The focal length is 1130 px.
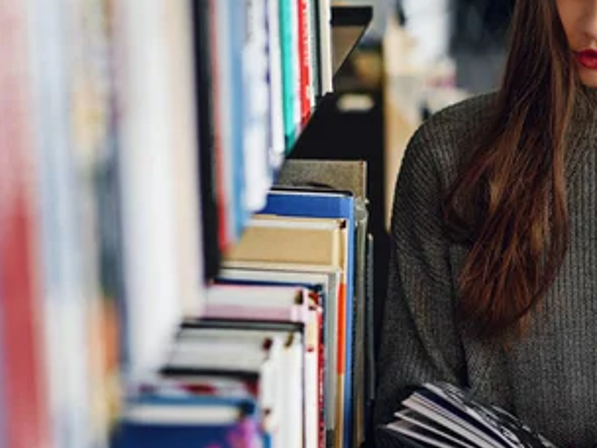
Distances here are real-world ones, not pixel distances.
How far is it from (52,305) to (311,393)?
0.46 meters

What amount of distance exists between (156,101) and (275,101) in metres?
0.22

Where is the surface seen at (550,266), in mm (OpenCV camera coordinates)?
(245, 41, 1083)

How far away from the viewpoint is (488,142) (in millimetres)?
1102

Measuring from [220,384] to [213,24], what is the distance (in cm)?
17

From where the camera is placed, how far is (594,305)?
3.60 ft

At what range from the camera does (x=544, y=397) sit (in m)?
1.10

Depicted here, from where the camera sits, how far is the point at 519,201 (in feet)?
3.54

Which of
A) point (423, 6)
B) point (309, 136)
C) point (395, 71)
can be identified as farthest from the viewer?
point (423, 6)

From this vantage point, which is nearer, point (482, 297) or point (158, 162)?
point (158, 162)

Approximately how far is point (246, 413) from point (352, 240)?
0.41 metres

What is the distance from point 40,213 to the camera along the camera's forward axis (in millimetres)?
295

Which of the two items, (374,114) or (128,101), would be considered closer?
(128,101)

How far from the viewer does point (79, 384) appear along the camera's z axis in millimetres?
322

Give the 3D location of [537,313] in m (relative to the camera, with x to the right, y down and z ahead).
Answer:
(0.23, 0.09, 1.09)

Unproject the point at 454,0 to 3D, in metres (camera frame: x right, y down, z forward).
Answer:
(0.67, -0.96, 4.81)

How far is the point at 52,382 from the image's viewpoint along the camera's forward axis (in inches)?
12.0

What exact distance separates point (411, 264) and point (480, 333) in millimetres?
96

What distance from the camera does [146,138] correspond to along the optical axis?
14.8 inches

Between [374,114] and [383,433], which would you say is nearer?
[383,433]

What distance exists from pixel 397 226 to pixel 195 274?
0.71m

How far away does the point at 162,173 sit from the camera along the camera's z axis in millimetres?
394

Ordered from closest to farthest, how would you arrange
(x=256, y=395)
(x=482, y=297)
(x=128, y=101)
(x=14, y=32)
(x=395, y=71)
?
1. (x=14, y=32)
2. (x=128, y=101)
3. (x=256, y=395)
4. (x=482, y=297)
5. (x=395, y=71)
